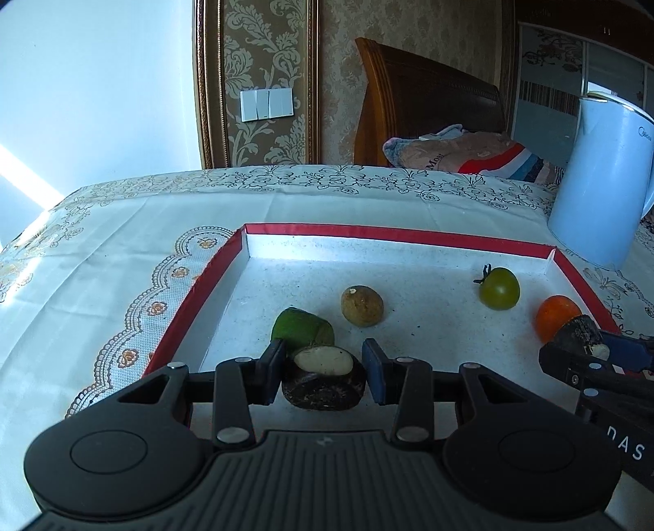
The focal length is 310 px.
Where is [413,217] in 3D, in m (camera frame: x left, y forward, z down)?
(-0.109, 0.362, -0.067)

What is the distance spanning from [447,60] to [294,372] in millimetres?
1919

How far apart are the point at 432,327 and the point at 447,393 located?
125 millimetres

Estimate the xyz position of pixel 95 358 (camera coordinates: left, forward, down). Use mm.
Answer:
(169, 174, 64)

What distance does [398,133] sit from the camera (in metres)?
1.07

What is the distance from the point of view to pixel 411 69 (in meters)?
1.07

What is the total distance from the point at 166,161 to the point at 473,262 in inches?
29.76

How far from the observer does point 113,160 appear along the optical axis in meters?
0.61

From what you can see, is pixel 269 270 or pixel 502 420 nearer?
pixel 502 420

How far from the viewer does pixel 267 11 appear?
611 mm

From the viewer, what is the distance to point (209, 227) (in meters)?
0.33

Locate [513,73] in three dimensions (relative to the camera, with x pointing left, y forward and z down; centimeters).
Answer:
(-187.7, 212.0, -196.8)

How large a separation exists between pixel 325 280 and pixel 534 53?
12.456 ft

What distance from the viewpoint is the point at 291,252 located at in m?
0.27

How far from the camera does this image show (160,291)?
0.785 feet

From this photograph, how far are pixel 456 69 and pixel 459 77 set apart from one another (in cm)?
12.6

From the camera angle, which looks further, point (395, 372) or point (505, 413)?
point (395, 372)

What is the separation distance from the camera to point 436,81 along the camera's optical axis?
1.23 meters

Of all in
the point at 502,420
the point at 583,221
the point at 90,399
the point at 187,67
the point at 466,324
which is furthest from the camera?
the point at 187,67

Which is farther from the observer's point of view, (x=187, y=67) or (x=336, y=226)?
(x=187, y=67)

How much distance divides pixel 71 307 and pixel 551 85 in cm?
390.0

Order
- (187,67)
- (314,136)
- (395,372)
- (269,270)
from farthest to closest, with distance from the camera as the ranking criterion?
(314,136), (187,67), (269,270), (395,372)

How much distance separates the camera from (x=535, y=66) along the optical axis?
2168 millimetres
